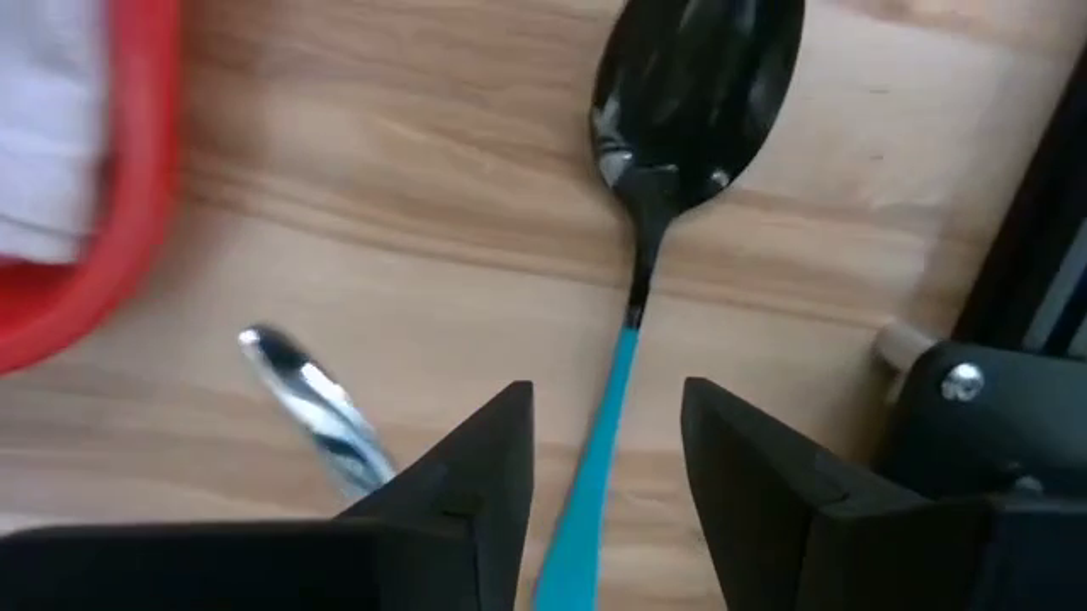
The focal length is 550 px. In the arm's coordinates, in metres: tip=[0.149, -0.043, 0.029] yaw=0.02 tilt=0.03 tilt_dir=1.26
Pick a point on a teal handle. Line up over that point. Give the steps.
Teal handle: at (564, 584)
Where the gripper would land: (586, 321)
Gap right in the picture ≈ -0.005 m
Gap up in the picture ≈ -0.093 m
Picture right, in the arm's axes = (cos(yaw), sin(yaw)) = (cos(0.02), sin(0.02)) = (1.000, 0.020)
Picture up, in the arm's axes = (-sin(yaw), cos(yaw)) = (-0.020, 1.000)
Move = gap right × picture right + gap up × picture up = -0.005 × (1.000, 0.020) + (-0.093) × (-0.020, 1.000) = (-0.003, -0.093) m
Target = tip + move = (0.149, -0.043) + (-0.003, -0.093) = (0.146, -0.136) m
Length of the move = √((-0.003)² + (-0.093)²) = 0.093 m
Already lined up (within 0.02 m)? 0.093 ≥ 0.02, so no
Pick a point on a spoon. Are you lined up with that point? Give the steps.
Spoon: at (315, 399)
Where the gripper would land: (586, 321)
Gap right in the picture ≈ -0.077 m
Gap up in the picture ≈ -0.022 m
Picture right, in the arm's axes = (cos(yaw), sin(yaw)) = (cos(0.02), sin(0.02)) = (1.000, 0.020)
Picture up, in the arm's axes = (-sin(yaw), cos(yaw)) = (-0.020, 1.000)
Move = gap right × picture right + gap up × picture up = -0.077 × (1.000, 0.020) + (-0.022) × (-0.020, 1.000) = (-0.077, -0.024) m
Target = tip + move = (0.149, -0.043) + (-0.077, -0.024) = (0.072, -0.067) m
Length of the move = √((-0.077)² + (-0.024)²) = 0.081 m
Lined up (within 0.02 m)? 0.081 ≥ 0.02, so no
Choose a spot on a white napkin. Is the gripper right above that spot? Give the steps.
White napkin: at (55, 84)
Where the gripper would land: (586, 321)
Gap right in the picture ≈ -0.115 m
Gap up in the picture ≈ 0.060 m
Picture right, in the arm's axes = (cos(yaw), sin(yaw)) = (cos(0.02), sin(0.02)) = (1.000, 0.020)
Picture up, in the arm's axes = (-sin(yaw), cos(yaw)) = (-0.020, 1.000)
Move = gap right × picture right + gap up × picture up = -0.115 × (1.000, 0.020) + 0.060 × (-0.020, 1.000) = (-0.116, 0.058) m
Target = tip + move = (0.149, -0.043) + (-0.116, 0.058) = (0.033, 0.015) m
Length of the move = √((-0.116)² + 0.058²) = 0.130 m
Lined up (within 0.02 m)? 0.130 ≥ 0.02, so no
